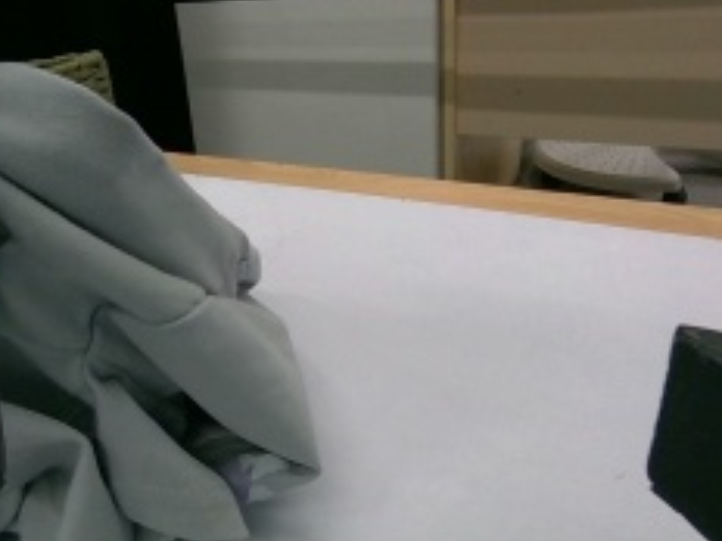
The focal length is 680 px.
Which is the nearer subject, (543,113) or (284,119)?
(543,113)

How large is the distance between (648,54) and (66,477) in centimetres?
142.8

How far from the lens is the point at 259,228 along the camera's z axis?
0.484 m

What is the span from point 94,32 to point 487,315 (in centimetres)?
144.6

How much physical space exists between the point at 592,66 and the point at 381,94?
45.8 cm

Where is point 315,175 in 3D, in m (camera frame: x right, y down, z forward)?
(-0.043, -0.087, 0.628)

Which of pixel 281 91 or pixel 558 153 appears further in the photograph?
pixel 558 153

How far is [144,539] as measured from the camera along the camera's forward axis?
0.228 meters

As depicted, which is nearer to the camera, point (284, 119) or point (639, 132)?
point (639, 132)

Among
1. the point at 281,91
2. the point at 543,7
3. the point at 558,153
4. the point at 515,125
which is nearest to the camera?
the point at 543,7

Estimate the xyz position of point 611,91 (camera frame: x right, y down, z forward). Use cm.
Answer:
(49.3, -35.7, 145.8)

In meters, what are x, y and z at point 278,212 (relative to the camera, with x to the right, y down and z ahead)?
(-0.063, -0.043, 0.508)

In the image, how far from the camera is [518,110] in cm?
156.1

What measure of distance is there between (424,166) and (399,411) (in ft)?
4.711

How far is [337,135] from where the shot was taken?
173.4 cm

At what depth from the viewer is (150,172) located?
0.214m

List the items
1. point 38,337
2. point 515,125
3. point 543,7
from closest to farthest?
point 38,337
point 543,7
point 515,125

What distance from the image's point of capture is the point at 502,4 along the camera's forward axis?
1469mm

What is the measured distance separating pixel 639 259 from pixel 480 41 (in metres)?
1.215

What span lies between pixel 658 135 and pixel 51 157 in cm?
145.4

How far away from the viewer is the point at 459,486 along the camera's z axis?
0.260 metres

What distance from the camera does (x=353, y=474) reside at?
0.267 m

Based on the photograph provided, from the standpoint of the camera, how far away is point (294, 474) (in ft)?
0.771
